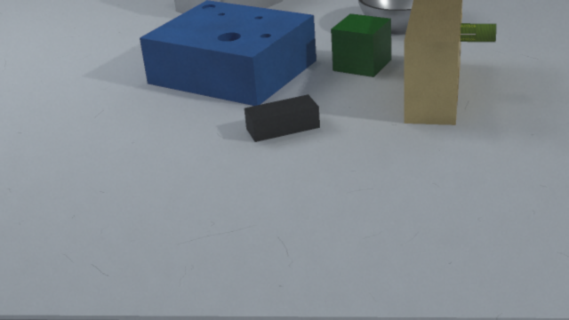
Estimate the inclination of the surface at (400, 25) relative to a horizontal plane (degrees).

54

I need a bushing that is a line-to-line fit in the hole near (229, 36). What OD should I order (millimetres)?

25

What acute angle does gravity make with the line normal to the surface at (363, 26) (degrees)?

0

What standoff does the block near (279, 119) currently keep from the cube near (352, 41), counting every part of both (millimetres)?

103

